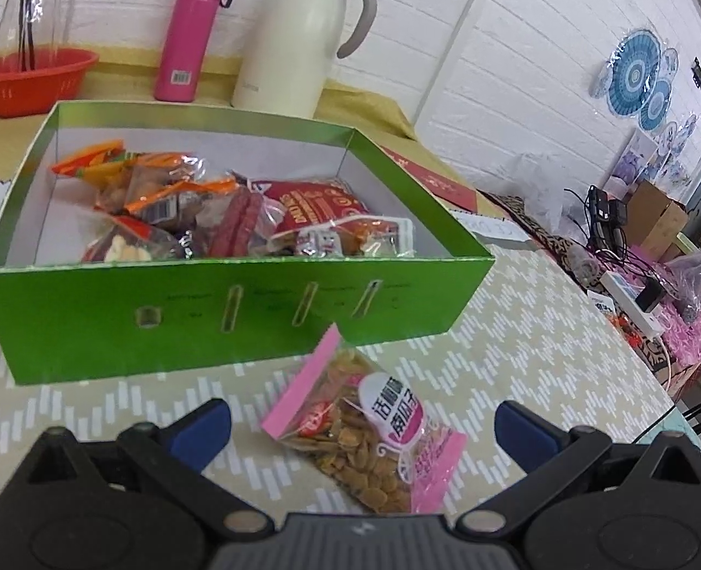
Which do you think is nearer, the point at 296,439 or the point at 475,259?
the point at 296,439

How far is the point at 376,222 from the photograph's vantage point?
26.2cm

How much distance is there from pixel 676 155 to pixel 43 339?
79.08 inches

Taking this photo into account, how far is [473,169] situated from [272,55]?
59.6cm

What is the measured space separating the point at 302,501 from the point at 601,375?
30.1 centimetres

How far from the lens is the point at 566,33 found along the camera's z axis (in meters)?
0.729

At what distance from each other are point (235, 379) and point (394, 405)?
8.1 centimetres

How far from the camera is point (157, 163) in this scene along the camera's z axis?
0.203 m

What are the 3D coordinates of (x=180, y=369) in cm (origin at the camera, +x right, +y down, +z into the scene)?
(-8.5, 4.1, 18.6)

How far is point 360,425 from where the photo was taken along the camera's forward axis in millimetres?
158

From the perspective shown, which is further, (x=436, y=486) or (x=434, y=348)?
(x=434, y=348)

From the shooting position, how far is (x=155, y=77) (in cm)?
51.2

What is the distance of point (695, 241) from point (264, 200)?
10.002 feet

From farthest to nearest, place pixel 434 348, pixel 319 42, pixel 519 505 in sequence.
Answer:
pixel 319 42
pixel 434 348
pixel 519 505

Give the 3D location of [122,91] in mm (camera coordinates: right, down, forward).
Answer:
(-327, -279, 465)

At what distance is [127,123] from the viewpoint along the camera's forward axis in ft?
0.881

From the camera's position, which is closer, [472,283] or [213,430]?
[213,430]

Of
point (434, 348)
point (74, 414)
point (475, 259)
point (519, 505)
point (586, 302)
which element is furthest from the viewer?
point (586, 302)

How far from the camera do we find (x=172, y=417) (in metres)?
0.166

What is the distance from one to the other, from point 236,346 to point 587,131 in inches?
46.88

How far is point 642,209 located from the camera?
119.1cm

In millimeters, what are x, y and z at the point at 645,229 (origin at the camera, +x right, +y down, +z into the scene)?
(1060, -215, 1173)

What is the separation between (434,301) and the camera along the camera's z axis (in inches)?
9.70
